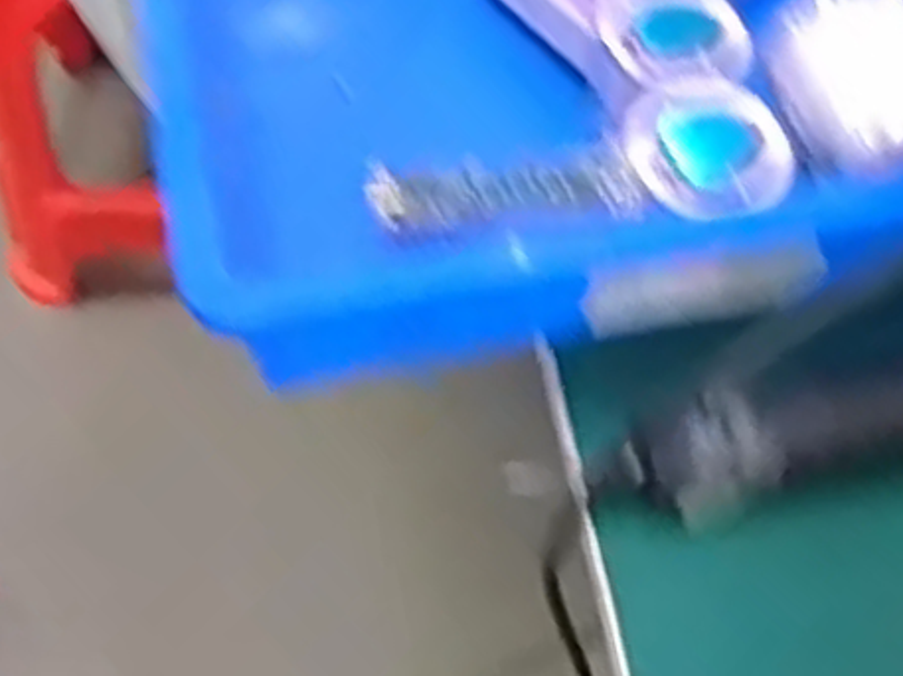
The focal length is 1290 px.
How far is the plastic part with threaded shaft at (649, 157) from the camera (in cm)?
46.0
